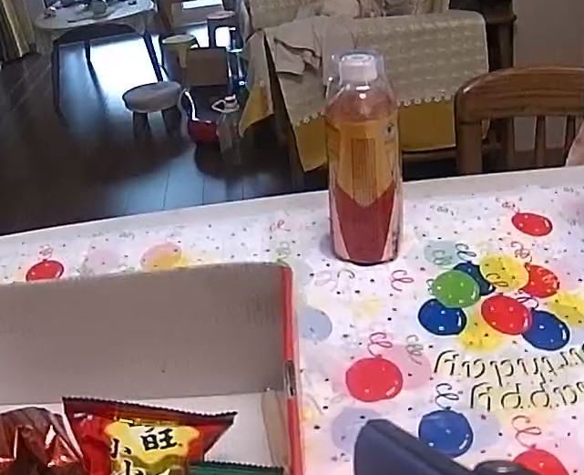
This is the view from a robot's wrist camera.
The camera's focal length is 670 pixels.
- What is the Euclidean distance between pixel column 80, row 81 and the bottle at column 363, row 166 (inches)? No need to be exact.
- ~146 in.
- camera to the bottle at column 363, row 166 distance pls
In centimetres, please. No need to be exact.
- ~58 cm.
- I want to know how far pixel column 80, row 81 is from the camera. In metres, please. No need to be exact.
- ~3.92 m.
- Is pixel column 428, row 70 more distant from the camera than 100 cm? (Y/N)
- Y.
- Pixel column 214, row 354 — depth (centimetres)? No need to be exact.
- ~47 cm.
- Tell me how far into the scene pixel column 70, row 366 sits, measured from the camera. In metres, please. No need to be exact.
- ~0.47 m.
